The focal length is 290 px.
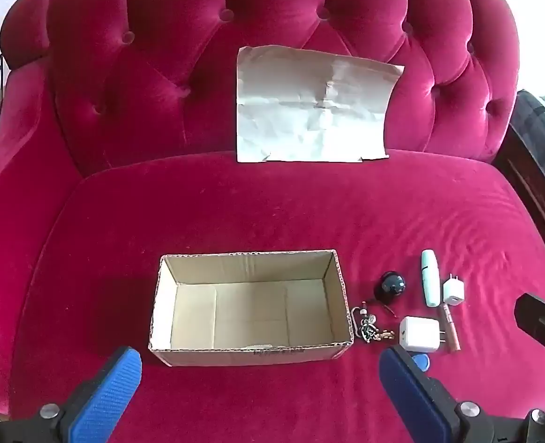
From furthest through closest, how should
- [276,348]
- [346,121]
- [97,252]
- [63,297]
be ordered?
1. [346,121]
2. [97,252]
3. [63,297]
4. [276,348]

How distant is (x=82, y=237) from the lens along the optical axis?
422 mm

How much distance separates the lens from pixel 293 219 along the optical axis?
1.472ft

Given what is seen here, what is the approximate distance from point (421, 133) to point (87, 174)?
0.771 m

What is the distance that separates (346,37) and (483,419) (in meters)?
0.582

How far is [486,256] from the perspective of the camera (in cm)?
41.6

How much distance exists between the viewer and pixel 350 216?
1.497 ft

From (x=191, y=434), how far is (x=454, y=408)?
30.3cm

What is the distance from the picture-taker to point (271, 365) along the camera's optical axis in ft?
1.010

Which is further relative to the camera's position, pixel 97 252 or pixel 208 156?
pixel 208 156

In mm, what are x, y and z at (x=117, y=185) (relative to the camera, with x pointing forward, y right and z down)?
(508, -303, -81)

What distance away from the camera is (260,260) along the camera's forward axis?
332mm

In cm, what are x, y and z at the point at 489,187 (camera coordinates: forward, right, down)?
(53.1, 50.6, -10.2)

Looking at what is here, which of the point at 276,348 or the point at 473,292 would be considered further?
the point at 473,292

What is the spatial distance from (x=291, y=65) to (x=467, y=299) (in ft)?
1.575

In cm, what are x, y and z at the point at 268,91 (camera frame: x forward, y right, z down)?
(49.6, -0.4, -24.2)

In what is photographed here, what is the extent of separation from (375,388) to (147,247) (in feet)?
1.237

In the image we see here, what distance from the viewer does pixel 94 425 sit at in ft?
0.192

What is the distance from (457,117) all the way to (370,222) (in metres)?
0.393

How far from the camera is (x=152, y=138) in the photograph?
543 mm

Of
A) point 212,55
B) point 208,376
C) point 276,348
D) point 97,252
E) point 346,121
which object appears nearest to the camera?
point 276,348

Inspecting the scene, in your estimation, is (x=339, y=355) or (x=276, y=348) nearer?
(x=276, y=348)

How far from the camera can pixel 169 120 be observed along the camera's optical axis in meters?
0.524
